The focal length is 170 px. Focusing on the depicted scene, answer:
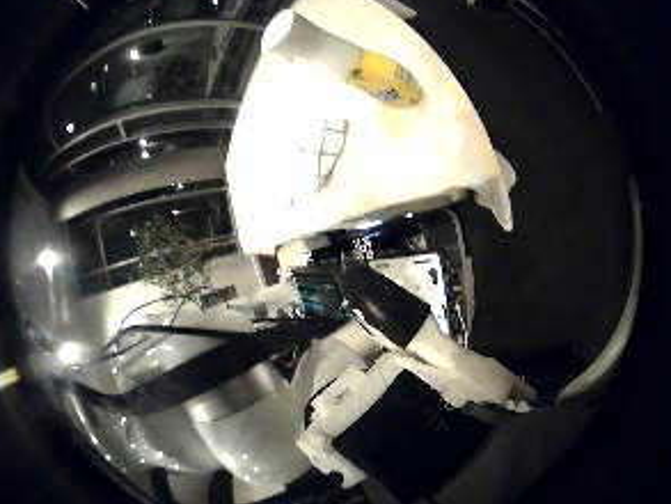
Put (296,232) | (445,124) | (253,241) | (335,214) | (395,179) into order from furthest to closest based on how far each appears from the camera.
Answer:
(253,241), (296,232), (335,214), (395,179), (445,124)

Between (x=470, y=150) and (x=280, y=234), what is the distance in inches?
28.39

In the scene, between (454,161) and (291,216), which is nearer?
(454,161)

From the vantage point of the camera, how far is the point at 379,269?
0.32 meters

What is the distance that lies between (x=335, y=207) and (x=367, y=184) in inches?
4.72

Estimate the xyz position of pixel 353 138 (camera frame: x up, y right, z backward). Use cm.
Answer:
(25.6, 4.4, -34.8)

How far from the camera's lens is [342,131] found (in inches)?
13.35

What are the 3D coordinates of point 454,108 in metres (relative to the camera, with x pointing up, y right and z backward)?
(0.223, 0.194, -0.187)

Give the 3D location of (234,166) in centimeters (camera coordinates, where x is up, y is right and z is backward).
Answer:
(69.4, -81.4, -117.8)

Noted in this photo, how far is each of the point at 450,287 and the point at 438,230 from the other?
398 mm

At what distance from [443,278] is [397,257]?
0.08 meters

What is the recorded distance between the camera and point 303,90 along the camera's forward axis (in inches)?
15.71

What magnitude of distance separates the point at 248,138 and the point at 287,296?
0.92 metres

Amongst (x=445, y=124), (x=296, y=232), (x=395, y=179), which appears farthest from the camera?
(x=296, y=232)

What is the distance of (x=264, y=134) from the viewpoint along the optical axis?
0.65m

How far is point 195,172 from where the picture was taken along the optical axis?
1939mm

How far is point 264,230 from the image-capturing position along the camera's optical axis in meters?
0.91

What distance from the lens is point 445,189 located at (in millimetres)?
251

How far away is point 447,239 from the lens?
22.05 inches

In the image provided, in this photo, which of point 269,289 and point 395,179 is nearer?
point 395,179

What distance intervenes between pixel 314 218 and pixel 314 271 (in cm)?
16.3

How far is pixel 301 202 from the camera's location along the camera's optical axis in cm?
56.0

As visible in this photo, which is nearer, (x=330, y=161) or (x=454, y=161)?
(x=454, y=161)
